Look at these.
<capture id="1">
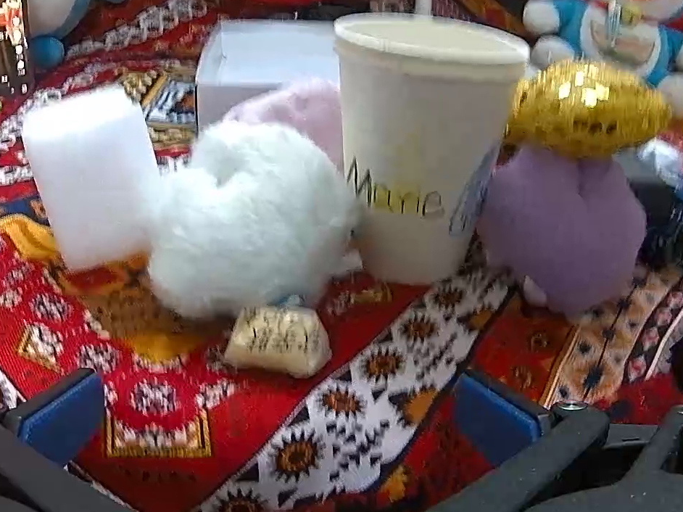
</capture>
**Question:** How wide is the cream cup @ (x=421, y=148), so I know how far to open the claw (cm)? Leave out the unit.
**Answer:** 5.9

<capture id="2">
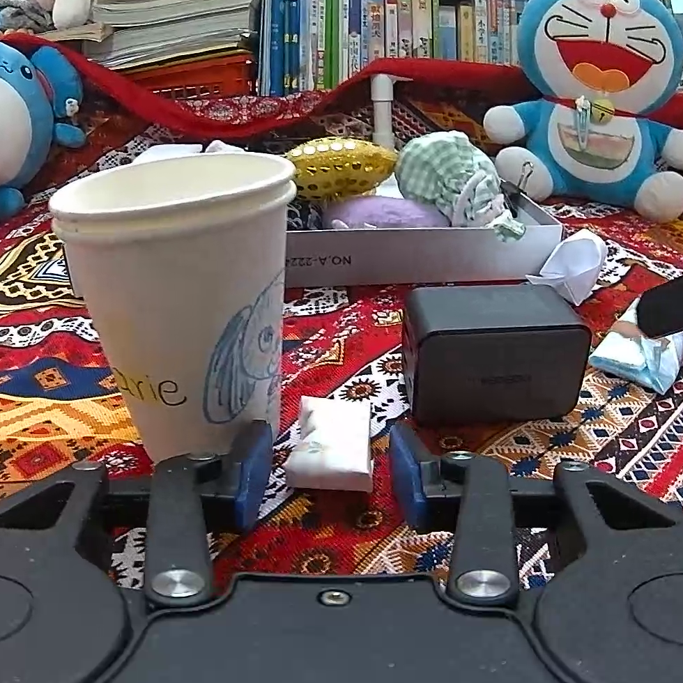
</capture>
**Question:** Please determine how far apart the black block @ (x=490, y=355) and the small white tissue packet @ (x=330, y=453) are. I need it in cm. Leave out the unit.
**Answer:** 6.7

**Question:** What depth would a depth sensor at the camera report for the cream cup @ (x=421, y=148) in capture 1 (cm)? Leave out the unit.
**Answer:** 18.1

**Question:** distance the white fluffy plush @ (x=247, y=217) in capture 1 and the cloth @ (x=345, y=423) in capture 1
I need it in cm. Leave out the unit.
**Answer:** 7.5

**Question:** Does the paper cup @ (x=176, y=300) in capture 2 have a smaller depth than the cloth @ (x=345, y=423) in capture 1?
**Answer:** Yes

